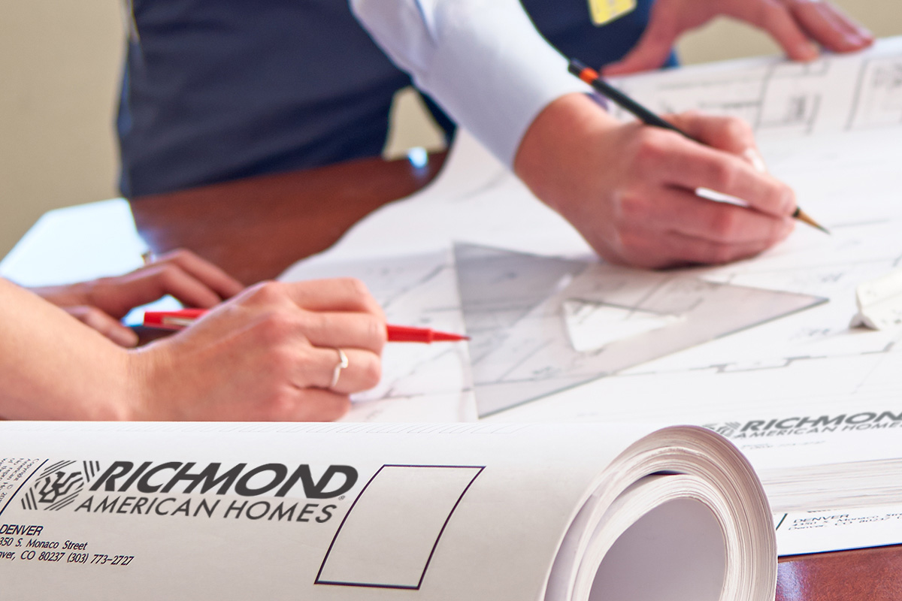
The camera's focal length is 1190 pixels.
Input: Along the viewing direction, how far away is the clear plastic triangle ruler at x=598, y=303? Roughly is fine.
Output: 52 centimeters or so.
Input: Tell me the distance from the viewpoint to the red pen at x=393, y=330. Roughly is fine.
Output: I'd say 48 centimeters.
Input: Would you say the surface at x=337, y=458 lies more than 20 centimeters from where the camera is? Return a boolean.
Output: true
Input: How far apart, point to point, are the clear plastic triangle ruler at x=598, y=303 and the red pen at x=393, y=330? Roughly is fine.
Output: It's about 9 centimeters.
